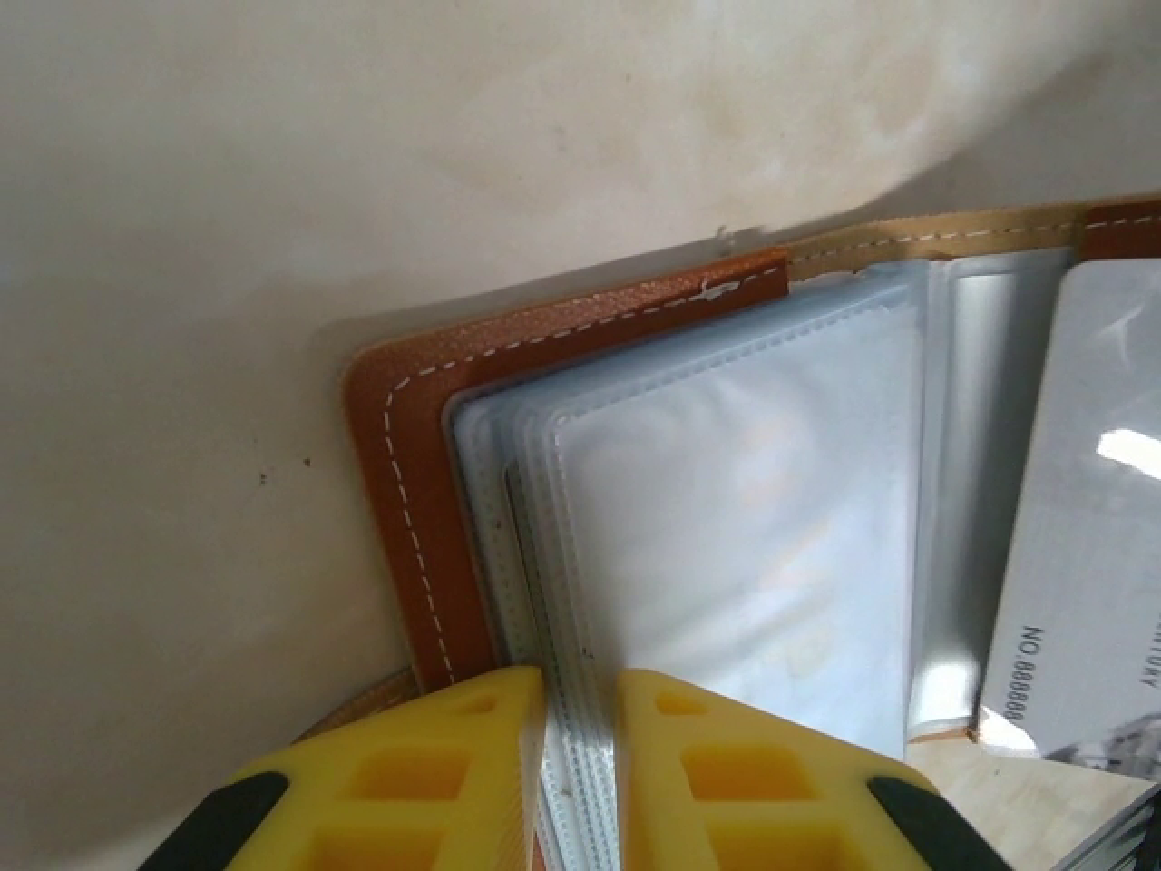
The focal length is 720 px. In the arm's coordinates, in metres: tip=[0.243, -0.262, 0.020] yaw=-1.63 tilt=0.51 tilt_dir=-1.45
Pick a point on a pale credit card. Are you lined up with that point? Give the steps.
Pale credit card: pixel (1089, 527)
Spot straight below the gripper: (574, 702)
Error right in the picture ~ 0.075 m
Error up in the picture ~ 0.016 m
Picture right, in the arm's axes = (cos(yaw), sin(yaw)) = (cos(-1.63), sin(-1.63)) = (-0.059, -0.998)
Picture up, in the arm's axes = (-sin(yaw), cos(yaw)) = (0.998, -0.059)
Move = error right * picture right + error up * picture up = 0.075 * (-0.059, -0.998) + 0.016 * (0.998, -0.059) = (0.012, -0.076) m
Goal = tip + move = (0.243, -0.262) + (0.012, -0.076) = (0.255, -0.338) m
Length of the move = sqrt(0.012**2 + (-0.076)**2) = 0.077 m
Lined up (within 0.02 m)? 0.077 >= 0.02, so no
